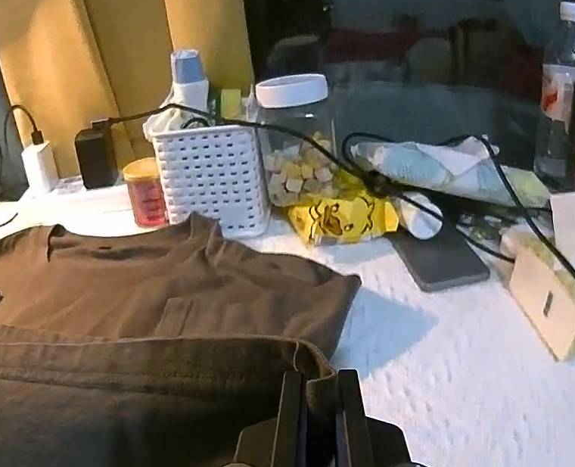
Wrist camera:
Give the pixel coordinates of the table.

x=475, y=372

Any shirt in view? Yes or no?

yes

